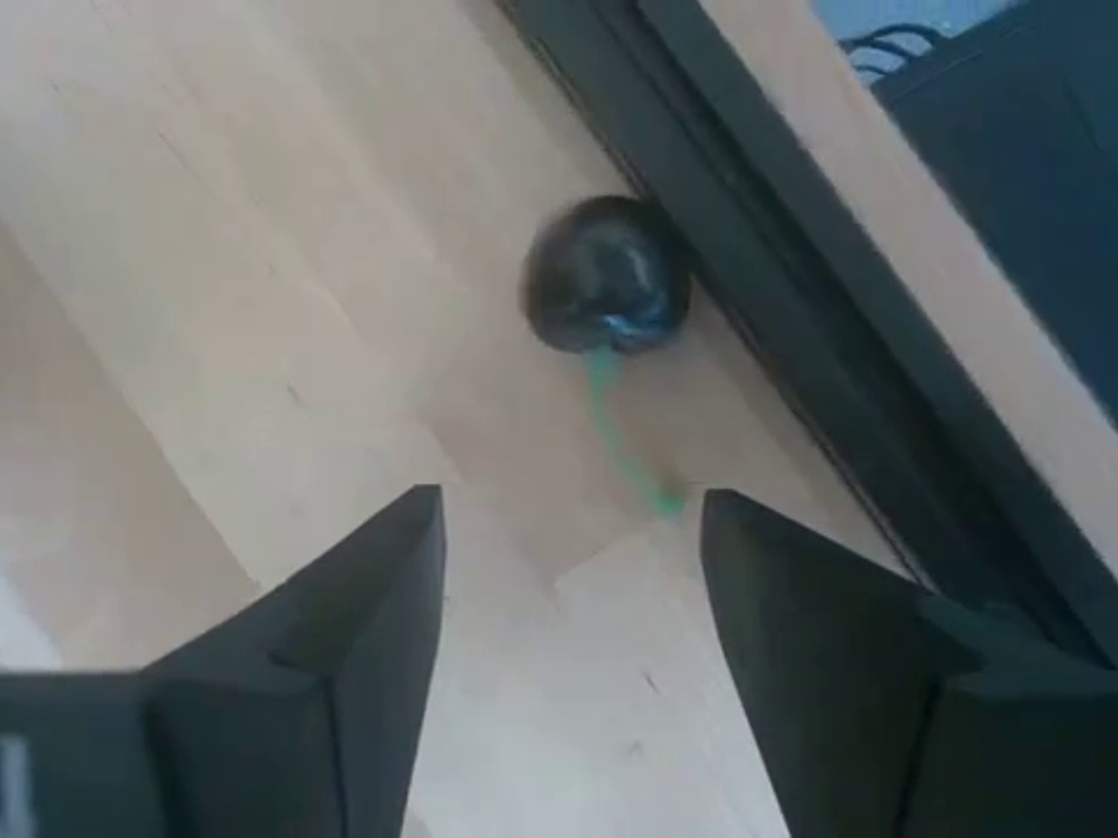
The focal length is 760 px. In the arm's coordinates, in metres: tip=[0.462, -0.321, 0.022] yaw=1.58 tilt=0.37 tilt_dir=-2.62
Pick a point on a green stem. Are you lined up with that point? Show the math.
Green stem: at (613, 434)
Spot straight below the gripper: (577, 525)
Offset right in the picture: about 0.006 m
Offset up in the picture: about 0.015 m
Picture right, in the arm's axes = (cos(yaw), sin(yaw)) = (cos(1.58), sin(1.58)) = (-0.009, 1.000)
Picture up, in the arm's axes = (-sin(yaw), cos(yaw)) = (-1.000, -0.009)
Move = offset right * picture right + offset up * picture up = 0.006 * (-0.009, 1.000) + 0.015 * (-1.000, -0.009) = (-0.015, 0.006) m
Goal = tip + move = (0.462, -0.321) + (-0.015, 0.006) = (0.447, -0.315) m
Length of the move = sqrt((-0.015)^2 + 0.006^2) = 0.016 m
Lined up (within 0.02 m)? 0.016 < 0.02, so yes
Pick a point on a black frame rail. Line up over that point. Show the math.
Black frame rail: at (804, 303)
Spot straight below the gripper: (577, 525)
Offset right in the picture: about 0.032 m
Offset up in the picture: about 0.035 m
Picture right, in the arm's axes = (cos(yaw), sin(yaw)) = (cos(1.58), sin(1.58)) = (-0.009, 1.000)
Picture up, in the arm's axes = (-sin(yaw), cos(yaw)) = (-1.000, -0.009)
Move = offset right * picture right + offset up * picture up = 0.032 * (-0.009, 1.000) + 0.035 * (-1.000, -0.009) = (-0.035, 0.032) m
Goal = tip + move = (0.462, -0.321) + (-0.035, 0.032) = (0.427, -0.289) m
Length of the move = sqrt((-0.035)^2 + 0.032^2) = 0.047 m
Lined up before moving (within 0.02 m)? 0.047 >= 0.02, so no
